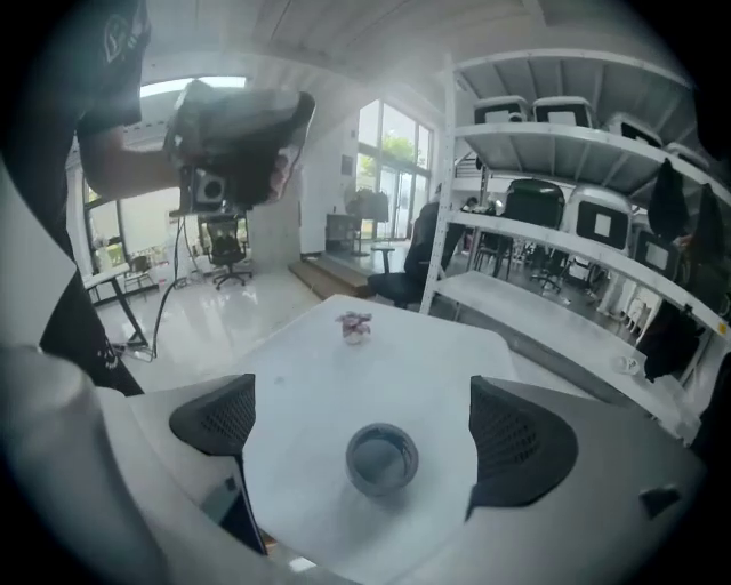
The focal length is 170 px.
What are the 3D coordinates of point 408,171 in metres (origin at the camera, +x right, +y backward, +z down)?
(1.302, -4.339, -3.599)

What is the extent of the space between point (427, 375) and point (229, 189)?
45.7 cm

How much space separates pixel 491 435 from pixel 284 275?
3002mm

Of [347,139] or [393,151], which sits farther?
[393,151]

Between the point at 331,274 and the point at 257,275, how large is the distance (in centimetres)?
134.1

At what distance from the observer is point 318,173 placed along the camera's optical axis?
119.43 inches

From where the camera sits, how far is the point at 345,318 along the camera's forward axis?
16.78 inches

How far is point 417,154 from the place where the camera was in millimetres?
4156

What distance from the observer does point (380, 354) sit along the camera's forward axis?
1.360 ft

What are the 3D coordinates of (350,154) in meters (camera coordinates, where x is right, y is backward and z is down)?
(-0.304, -3.299, -3.198)

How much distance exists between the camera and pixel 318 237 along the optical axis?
3.21 meters

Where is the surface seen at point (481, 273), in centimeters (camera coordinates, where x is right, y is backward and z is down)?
(92.6, -120.6, -17.4)

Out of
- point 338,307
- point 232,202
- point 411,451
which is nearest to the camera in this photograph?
point 232,202

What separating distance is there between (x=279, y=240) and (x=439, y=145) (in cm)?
544.9

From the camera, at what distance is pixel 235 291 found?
6.876ft

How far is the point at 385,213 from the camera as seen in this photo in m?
4.35

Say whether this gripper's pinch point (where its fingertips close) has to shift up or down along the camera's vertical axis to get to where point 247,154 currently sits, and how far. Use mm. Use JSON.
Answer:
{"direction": "up", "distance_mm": 170}

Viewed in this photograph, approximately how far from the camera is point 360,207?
12.761ft

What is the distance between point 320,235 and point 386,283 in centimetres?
235.0

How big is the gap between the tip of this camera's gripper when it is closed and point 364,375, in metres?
0.28

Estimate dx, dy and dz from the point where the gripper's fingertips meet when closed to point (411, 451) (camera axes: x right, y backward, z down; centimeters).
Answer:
(7.3, -8.0, 16.2)

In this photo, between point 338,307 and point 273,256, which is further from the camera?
point 273,256

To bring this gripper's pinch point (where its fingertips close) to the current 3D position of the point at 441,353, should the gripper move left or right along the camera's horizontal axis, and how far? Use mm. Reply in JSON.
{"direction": "right", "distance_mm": 212}

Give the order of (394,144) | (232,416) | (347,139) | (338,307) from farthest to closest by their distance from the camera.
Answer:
(394,144) > (347,139) > (338,307) > (232,416)

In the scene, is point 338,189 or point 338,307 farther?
point 338,189

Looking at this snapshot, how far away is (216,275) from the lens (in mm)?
2405

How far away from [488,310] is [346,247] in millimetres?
3382
